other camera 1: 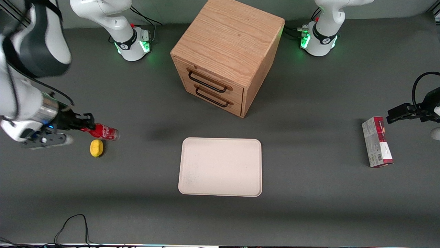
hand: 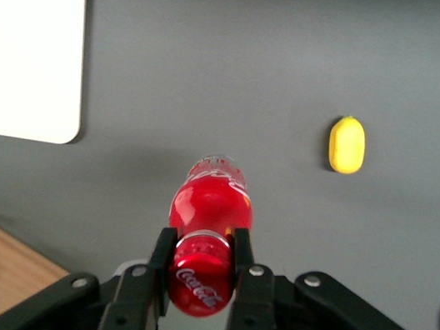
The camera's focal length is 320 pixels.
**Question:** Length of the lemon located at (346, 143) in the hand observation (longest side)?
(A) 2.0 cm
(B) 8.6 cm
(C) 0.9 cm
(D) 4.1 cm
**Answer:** B

